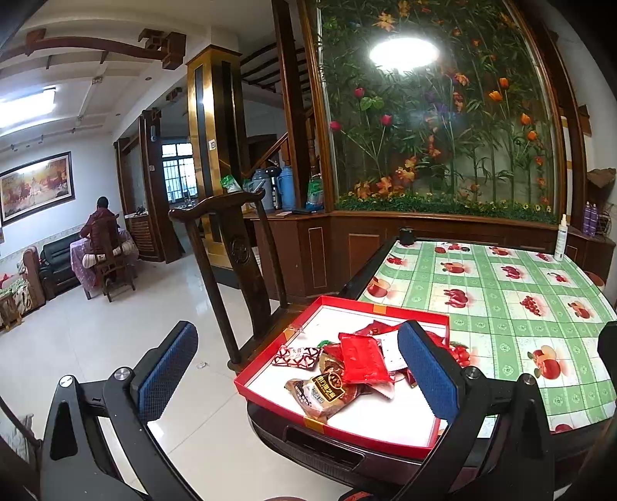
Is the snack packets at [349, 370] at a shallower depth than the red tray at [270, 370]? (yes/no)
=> Yes.
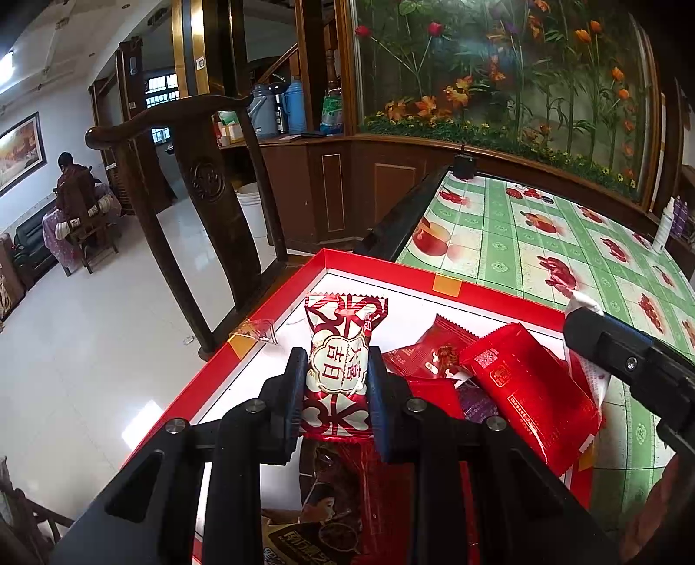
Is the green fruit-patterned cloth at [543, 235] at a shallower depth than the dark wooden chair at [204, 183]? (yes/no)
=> Yes.
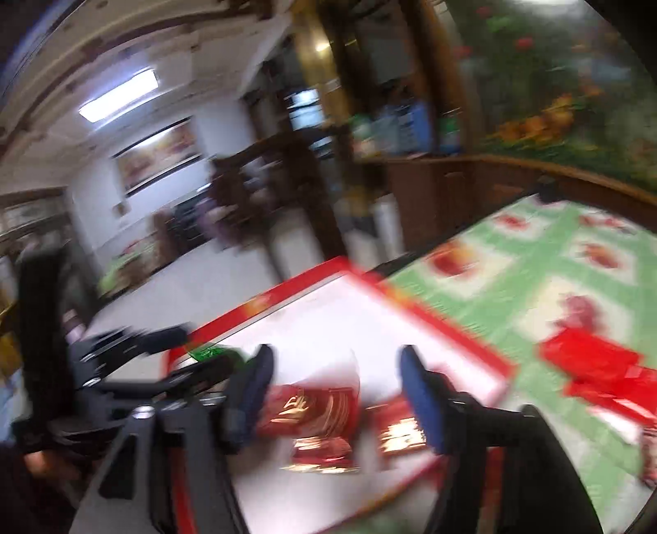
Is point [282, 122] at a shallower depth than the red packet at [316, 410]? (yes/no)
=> No.
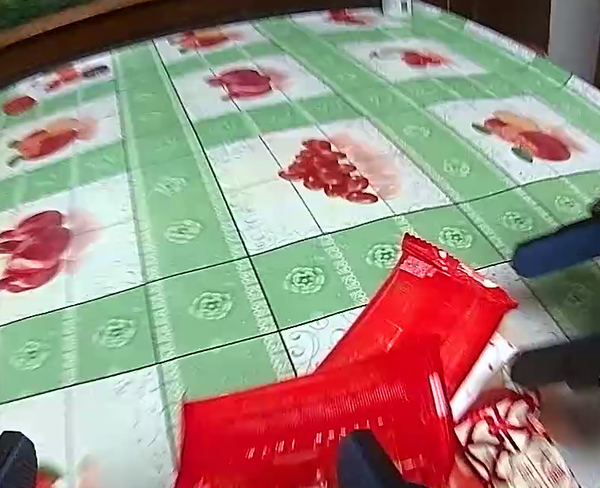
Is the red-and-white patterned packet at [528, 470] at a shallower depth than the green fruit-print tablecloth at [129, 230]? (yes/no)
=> Yes.
